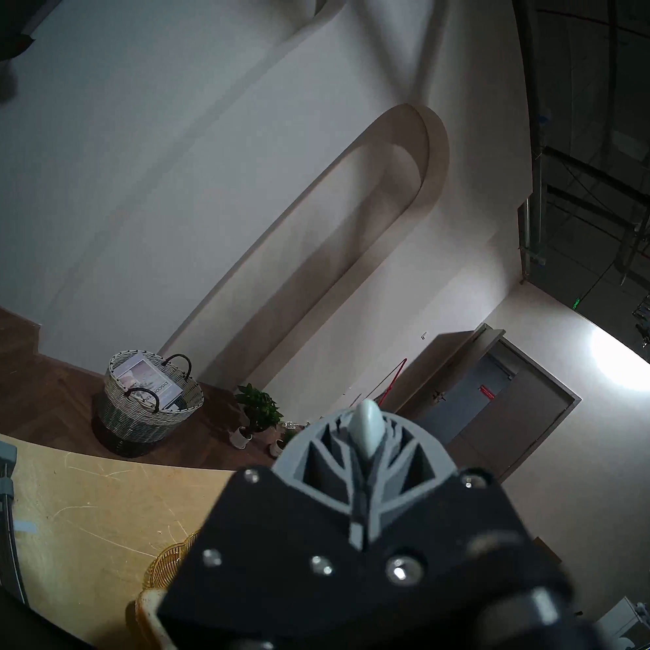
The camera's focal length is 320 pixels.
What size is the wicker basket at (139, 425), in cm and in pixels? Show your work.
Real size: about 40.7 cm
Opposite edges: (97, 416), (192, 378)
Size in the image = sqrt((192 - 97)^2 + (416 - 378)^2) = 102 px
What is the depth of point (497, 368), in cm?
497.1
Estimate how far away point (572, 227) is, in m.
5.415
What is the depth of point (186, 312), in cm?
149.2
